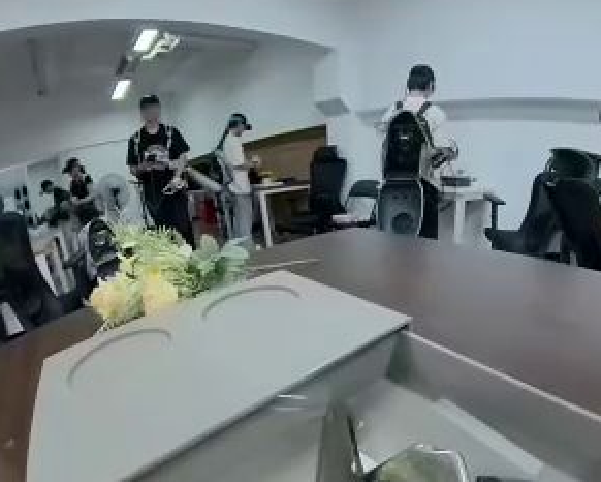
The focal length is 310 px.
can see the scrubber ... no
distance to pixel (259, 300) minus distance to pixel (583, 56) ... -1185 mm
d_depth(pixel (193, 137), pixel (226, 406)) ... 5324 mm
